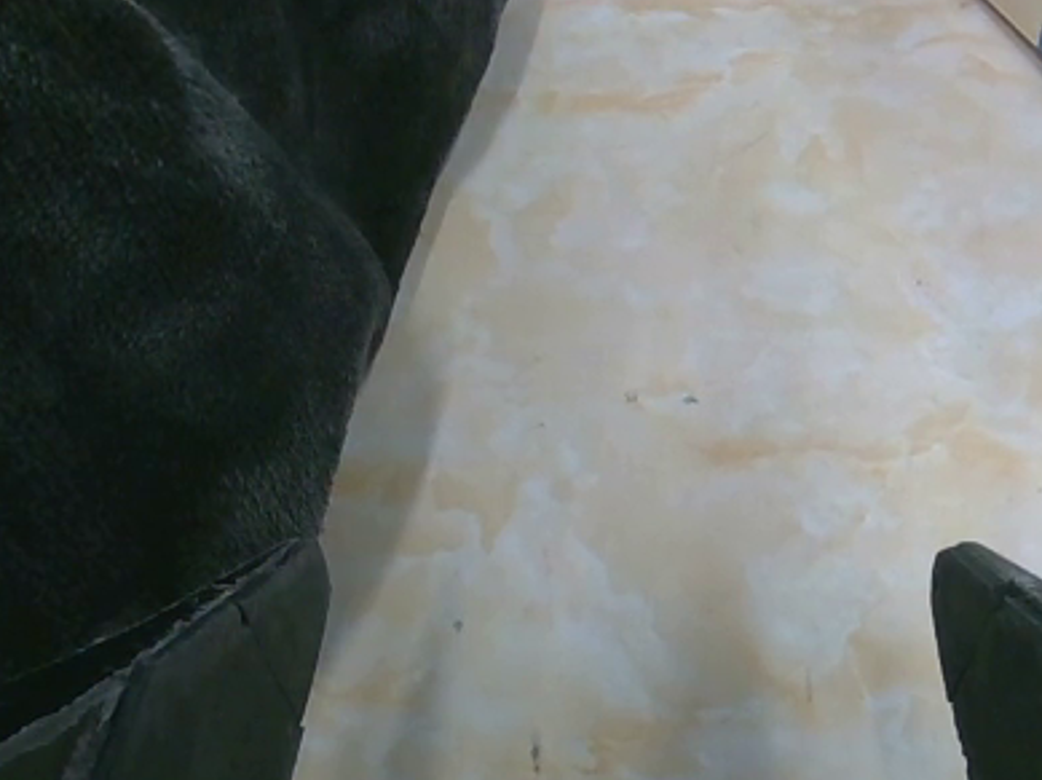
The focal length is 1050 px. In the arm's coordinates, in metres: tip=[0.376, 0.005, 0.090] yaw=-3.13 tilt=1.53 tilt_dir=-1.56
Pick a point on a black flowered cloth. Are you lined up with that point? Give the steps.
Black flowered cloth: pixel (20, 274)
Going straight down, the gripper lands at: (670, 759)
Offset right in the picture ≈ -0.075 m
Offset up in the picture ≈ 0.022 m
Picture right, in the arm's axes = (cos(yaw), sin(yaw)) = (cos(-3.13), sin(-3.13)) = (-1.000, -0.012)
Picture up, in the arm's axes = (-sin(yaw), cos(yaw)) = (0.012, -1.000)
Move = offset right × picture right + offset up × picture up = -0.075 × (-1.000, -0.012) + 0.022 × (0.012, -1.000) = (0.075, -0.021) m
Goal = tip + move = (0.376, 0.005) + (0.075, -0.021) = (0.451, -0.016) m
Length of the move = √(0.075² + (-0.021)²) = 0.078 m
Lined up (within 0.02 m)? 0.078 ≥ 0.02, so no
